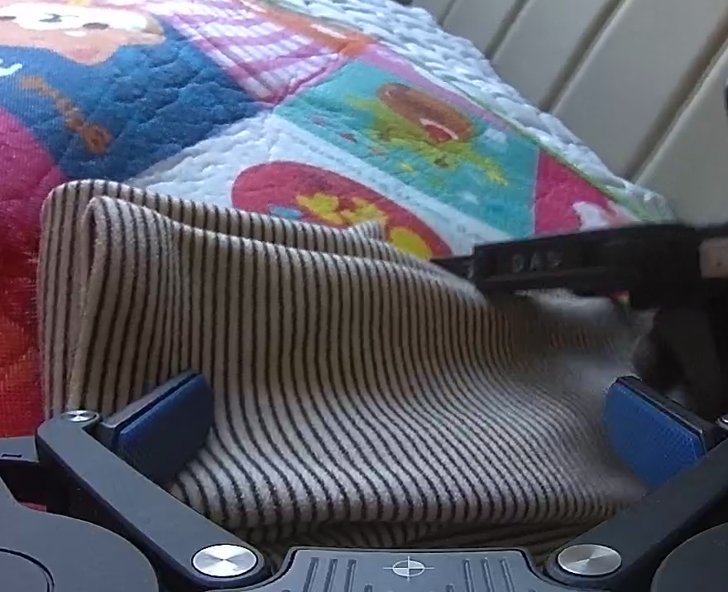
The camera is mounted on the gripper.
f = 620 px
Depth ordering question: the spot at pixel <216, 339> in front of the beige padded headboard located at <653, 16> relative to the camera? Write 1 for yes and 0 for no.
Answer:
1
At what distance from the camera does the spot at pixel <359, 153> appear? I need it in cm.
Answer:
Approximately 38.6 cm
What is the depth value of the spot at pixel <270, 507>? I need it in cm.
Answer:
Approximately 12.8 cm
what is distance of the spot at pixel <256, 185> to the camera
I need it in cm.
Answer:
Approximately 29.4 cm
